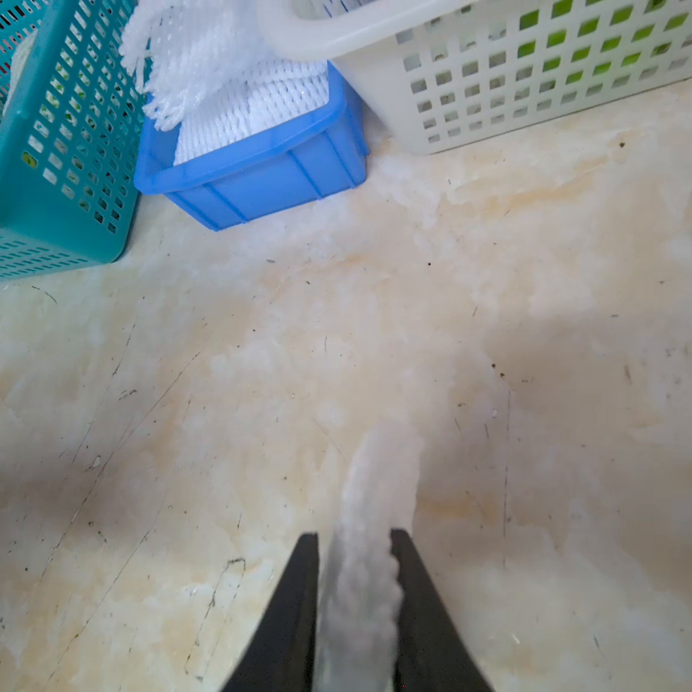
The white basket at column 461, row 73 lies ahead of the gripper tips, along the gripper axis, by 13.0 centimetres.
From the end effector fingertips to the teal basket at column 57, row 198 it is 27.4 centimetres.
Depth aside, aligning with the white basket at column 461, row 73 needs a move of 4.8 centimetres right and 10.9 centimetres up.
